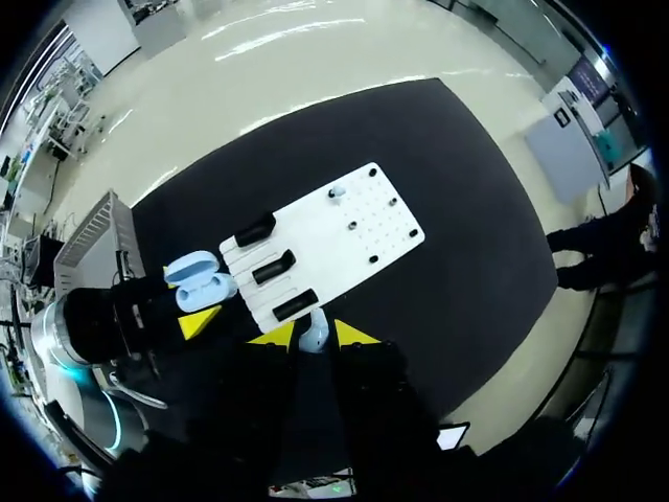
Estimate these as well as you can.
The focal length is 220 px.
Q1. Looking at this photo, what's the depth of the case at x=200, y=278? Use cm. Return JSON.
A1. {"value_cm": 15.3}

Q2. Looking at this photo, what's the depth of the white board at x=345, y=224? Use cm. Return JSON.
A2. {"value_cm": 33.7}

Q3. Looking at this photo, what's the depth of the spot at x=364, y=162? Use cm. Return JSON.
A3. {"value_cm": 36.7}

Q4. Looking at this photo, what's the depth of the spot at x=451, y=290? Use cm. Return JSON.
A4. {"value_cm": 32.6}

